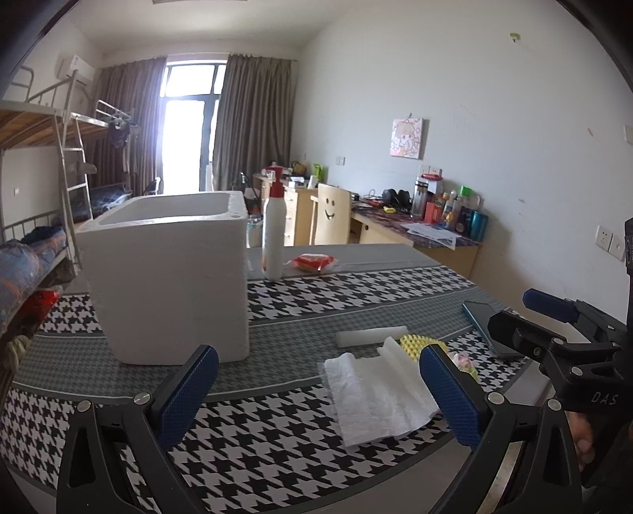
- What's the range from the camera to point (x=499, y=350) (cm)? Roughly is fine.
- I'd estimate 28 cm.
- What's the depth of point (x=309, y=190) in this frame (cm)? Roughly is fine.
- About 185 cm.
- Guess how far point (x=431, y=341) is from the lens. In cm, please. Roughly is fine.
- 30 cm or so.
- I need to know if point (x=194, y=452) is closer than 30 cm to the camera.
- yes
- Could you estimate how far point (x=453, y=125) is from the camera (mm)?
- Roughly 1067 mm.
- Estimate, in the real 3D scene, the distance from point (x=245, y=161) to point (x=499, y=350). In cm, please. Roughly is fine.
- The distance is about 383 cm.
